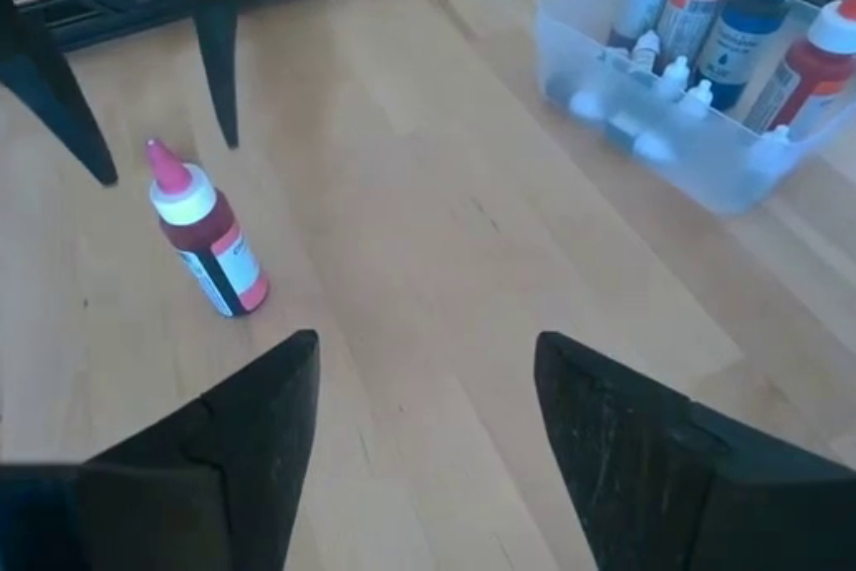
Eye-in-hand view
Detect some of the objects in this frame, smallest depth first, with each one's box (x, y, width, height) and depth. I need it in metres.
1. red glue bottle: [146, 139, 122, 177], 0.247 m
2. small white tube: [748, 126, 52, 49], 0.279 m
3. small white tube: [677, 79, 37, 40], 0.290 m
4. small white tube: [654, 56, 36, 45], 0.295 m
5. small white tube: [632, 131, 45, 35], 0.337 m
6. small white tube: [568, 89, 38, 35], 0.362 m
7. small white tube: [631, 30, 30, 41], 0.372 m

